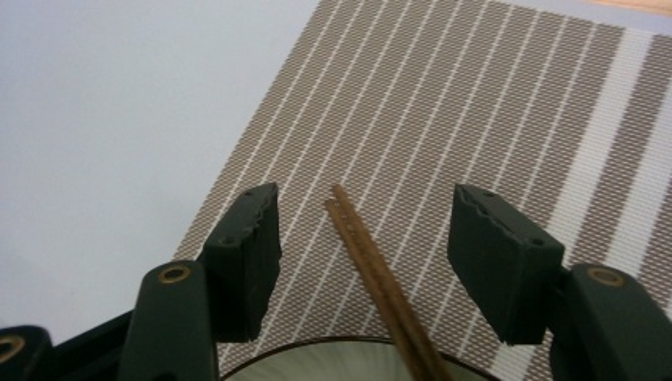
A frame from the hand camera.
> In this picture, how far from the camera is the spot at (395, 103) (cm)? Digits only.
17.2
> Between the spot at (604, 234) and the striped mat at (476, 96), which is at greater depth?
striped mat at (476, 96)
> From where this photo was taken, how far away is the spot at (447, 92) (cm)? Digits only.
16.8
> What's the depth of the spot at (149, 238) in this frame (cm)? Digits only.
18.2
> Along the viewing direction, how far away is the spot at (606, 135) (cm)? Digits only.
14.7
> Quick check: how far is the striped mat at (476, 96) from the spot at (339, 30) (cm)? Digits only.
8.3
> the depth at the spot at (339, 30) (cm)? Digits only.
19.2
